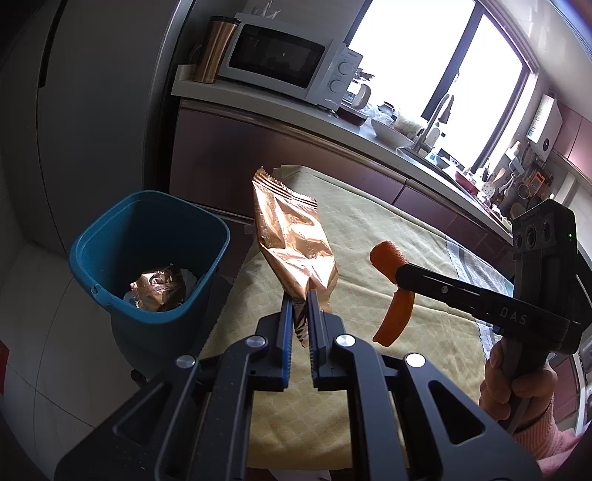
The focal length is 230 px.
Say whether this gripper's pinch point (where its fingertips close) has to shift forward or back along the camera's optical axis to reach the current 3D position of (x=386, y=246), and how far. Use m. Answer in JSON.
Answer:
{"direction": "forward", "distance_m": 0.041}

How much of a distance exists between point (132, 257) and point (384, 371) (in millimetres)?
412

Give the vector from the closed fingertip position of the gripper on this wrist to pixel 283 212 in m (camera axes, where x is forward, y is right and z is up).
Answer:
(0.016, -0.010, 0.052)

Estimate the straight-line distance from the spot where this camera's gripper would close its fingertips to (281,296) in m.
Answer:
0.075

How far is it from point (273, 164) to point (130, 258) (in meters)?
0.435

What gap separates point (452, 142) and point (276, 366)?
176.1cm

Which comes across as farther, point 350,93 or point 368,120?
point 368,120

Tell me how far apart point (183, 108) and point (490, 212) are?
140.0 cm

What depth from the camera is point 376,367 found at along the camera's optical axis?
0.064m

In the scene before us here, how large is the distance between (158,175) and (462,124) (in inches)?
70.17

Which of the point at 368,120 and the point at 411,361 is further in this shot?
the point at 368,120

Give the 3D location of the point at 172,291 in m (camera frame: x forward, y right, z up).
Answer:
(0.294, -0.186, -0.077)

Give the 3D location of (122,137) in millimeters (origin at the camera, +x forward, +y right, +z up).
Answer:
(399, -440, 254)

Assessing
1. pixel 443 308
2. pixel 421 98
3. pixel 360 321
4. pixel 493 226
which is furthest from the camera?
pixel 421 98

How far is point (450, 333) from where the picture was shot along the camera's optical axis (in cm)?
24.9

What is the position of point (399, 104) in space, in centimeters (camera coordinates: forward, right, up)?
(104.5, 57.7, 76.8)

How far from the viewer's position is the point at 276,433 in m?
0.112

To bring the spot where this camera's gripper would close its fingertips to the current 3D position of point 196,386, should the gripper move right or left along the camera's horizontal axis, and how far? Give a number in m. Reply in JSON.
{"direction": "left", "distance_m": 0.034}

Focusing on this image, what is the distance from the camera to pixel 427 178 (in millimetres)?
656

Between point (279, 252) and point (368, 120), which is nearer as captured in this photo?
point (279, 252)

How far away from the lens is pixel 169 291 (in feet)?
0.950

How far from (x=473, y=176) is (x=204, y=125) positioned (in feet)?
5.933

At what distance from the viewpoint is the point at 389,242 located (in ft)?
0.572

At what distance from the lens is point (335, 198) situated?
0.388 meters

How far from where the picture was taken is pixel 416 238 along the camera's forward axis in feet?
1.362

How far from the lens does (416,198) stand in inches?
27.93

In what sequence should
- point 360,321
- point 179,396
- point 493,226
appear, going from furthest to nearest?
point 493,226 > point 360,321 > point 179,396
